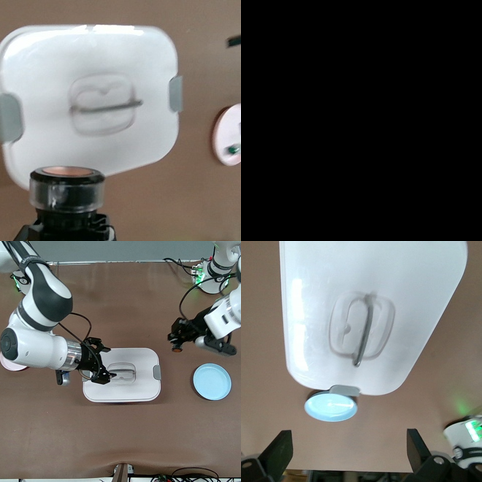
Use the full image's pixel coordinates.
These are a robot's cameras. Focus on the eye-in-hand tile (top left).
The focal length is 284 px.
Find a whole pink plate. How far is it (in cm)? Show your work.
Position in the image: (233, 134)
Endpoints: (234, 105), (234, 165)
Size in pixels = 165 - 105 = 60 px
Real size ≈ 18.5 cm
Depth = focal length · real size / size in pixels = 284 · 18.5 / 60 = 87.6 cm
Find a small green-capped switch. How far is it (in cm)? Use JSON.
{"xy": [231, 150], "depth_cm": 84.7}
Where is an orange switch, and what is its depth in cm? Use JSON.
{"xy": [65, 188], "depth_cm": 12.4}
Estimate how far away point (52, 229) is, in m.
0.128
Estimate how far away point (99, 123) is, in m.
0.450
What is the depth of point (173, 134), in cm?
52.9
